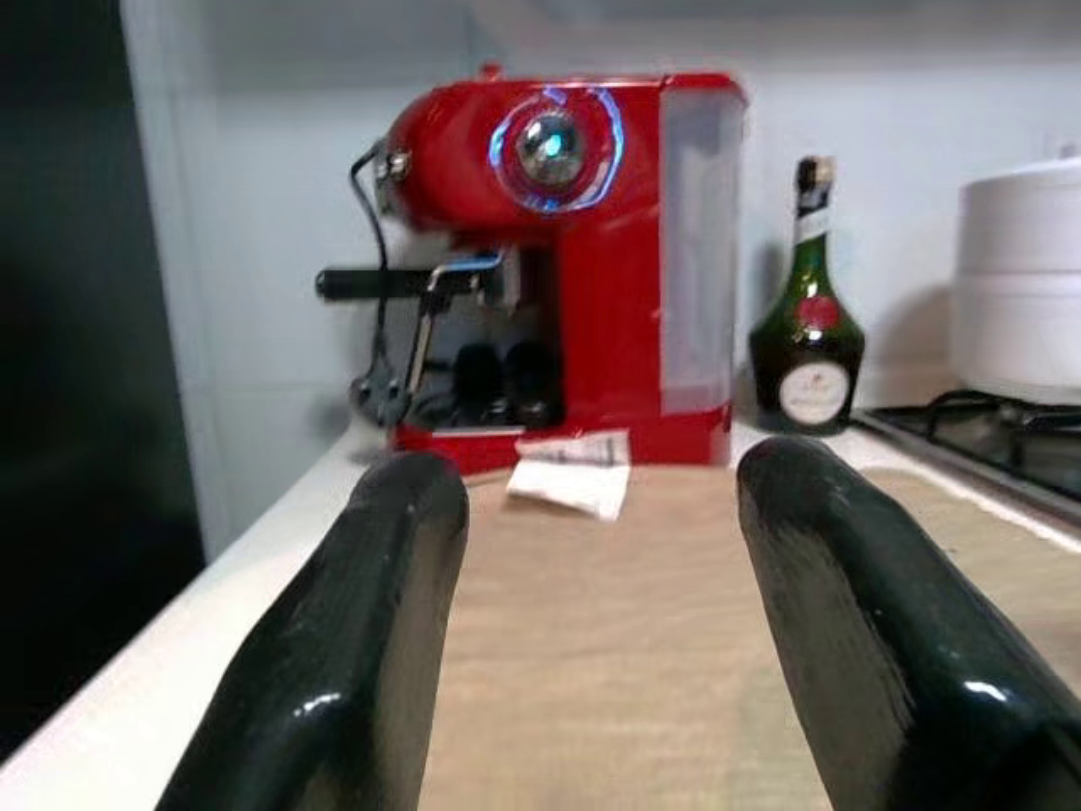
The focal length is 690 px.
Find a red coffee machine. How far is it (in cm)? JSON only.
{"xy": [580, 195], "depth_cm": 43.5}
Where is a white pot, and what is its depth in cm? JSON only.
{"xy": [1015, 330], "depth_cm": 49.2}
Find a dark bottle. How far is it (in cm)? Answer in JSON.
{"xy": [808, 342], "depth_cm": 57.0}
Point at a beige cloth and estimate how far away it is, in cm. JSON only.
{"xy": [610, 680], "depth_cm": 25.0}
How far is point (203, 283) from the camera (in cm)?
62.8
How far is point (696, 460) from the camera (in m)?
0.49
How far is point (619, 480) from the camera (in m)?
0.43
